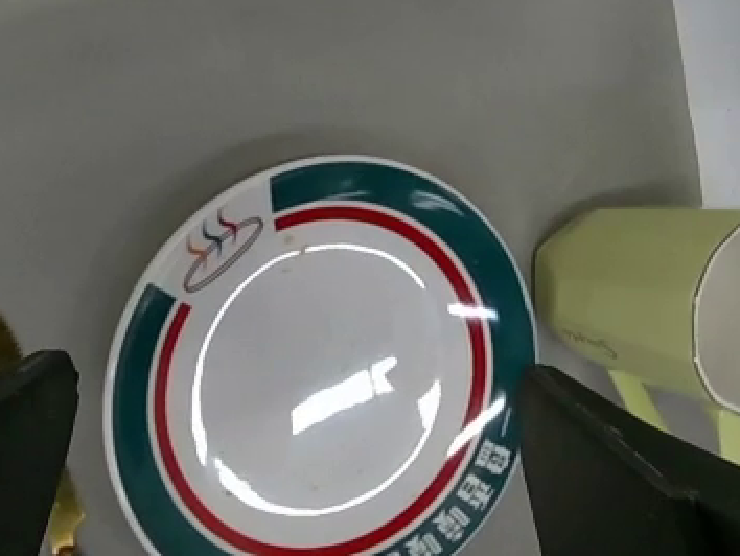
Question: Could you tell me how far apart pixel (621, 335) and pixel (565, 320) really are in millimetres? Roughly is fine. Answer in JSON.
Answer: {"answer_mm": 39}

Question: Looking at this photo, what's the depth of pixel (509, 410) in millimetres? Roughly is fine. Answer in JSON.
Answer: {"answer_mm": 392}

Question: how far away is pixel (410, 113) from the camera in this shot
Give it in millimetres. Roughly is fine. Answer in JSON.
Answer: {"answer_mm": 366}

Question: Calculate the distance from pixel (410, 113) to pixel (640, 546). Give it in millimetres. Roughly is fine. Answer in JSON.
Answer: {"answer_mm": 290}

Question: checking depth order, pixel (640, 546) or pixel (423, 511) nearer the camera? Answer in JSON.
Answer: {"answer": "pixel (640, 546)"}

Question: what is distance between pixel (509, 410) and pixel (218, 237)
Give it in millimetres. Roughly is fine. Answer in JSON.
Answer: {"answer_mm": 165}

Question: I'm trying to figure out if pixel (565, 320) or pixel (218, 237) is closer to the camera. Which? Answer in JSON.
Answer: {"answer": "pixel (218, 237)"}

